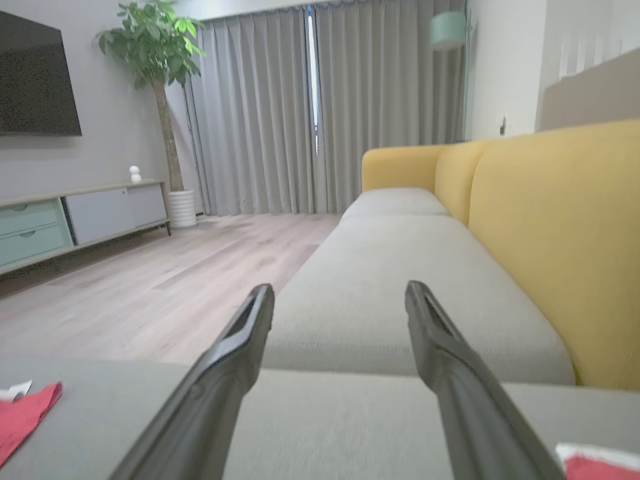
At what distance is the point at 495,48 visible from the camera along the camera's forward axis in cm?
216.4

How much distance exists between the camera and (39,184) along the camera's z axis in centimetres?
224.9

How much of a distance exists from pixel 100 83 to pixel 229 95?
1.255 metres

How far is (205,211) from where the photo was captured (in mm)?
4055

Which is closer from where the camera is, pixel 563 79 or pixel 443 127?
pixel 563 79

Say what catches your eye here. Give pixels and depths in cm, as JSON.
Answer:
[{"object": "yellow backrest", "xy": [607, 253], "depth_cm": 46.4}]

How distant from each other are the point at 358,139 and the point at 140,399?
11.178 feet

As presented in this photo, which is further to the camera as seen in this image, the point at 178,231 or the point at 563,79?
the point at 178,231

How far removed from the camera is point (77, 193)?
2161mm

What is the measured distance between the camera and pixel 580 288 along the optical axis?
522 millimetres

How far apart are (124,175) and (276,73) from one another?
1793mm

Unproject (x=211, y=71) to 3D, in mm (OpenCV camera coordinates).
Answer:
(-1143, -1784, 3665)

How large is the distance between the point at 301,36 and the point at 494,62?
1984mm

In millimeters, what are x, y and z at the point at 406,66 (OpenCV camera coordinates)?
(831, -1662, 3243)

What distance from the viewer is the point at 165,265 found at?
2.169 metres

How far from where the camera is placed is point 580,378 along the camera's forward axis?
1.608ft

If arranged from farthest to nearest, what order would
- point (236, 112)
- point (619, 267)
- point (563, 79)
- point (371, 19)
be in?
point (236, 112) > point (371, 19) > point (563, 79) > point (619, 267)

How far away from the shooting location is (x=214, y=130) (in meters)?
3.805
